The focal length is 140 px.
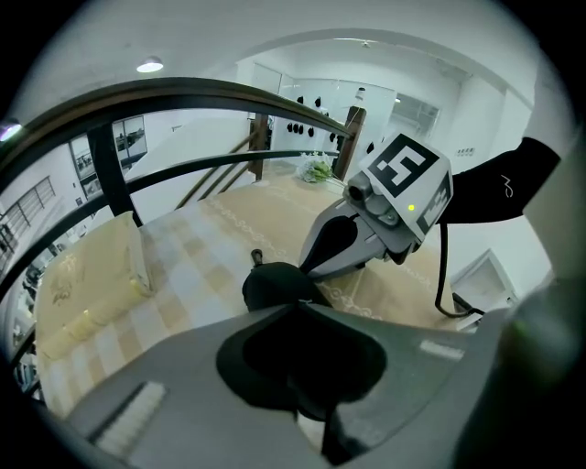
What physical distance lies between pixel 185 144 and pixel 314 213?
6.087ft

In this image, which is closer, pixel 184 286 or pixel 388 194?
pixel 388 194

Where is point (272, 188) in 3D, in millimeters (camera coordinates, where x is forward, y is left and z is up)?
(380, 65, 138)

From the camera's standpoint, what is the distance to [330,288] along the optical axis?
179 millimetres

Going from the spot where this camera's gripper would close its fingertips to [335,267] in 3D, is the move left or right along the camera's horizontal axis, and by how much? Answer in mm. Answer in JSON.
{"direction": "right", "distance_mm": 36}

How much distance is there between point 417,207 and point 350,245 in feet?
0.249

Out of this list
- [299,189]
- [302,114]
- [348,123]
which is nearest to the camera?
[299,189]

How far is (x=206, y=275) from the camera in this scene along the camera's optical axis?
0.520 ft

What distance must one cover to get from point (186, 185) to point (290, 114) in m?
1.674

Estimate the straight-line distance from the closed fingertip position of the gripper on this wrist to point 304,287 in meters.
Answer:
0.014

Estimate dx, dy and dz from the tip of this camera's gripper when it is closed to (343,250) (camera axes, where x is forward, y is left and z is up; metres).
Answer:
(0.035, -0.045, 0.038)

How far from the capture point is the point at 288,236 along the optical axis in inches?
9.55

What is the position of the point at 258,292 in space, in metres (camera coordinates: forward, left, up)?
(0.117, 0.033, -0.051)

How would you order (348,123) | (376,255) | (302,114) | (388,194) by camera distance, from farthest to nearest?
1. (348,123)
2. (302,114)
3. (376,255)
4. (388,194)

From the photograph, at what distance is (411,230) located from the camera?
0.095 meters

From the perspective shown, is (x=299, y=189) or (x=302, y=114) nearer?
(x=299, y=189)

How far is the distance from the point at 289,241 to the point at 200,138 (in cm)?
194.1

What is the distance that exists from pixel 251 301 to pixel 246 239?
12.2 cm

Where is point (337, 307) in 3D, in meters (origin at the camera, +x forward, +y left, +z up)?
(0.160, -0.054, -0.091)

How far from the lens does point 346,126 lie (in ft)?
3.590

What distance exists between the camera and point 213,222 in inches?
9.20

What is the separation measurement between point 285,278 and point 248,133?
94.26 inches

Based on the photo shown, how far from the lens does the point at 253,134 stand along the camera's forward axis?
176.1cm

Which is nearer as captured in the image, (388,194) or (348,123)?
(388,194)

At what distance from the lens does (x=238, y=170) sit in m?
2.012

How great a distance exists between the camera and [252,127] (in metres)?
1.739

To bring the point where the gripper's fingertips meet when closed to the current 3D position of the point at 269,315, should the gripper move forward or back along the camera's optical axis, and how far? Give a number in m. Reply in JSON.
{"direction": "back", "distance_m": 0.030}
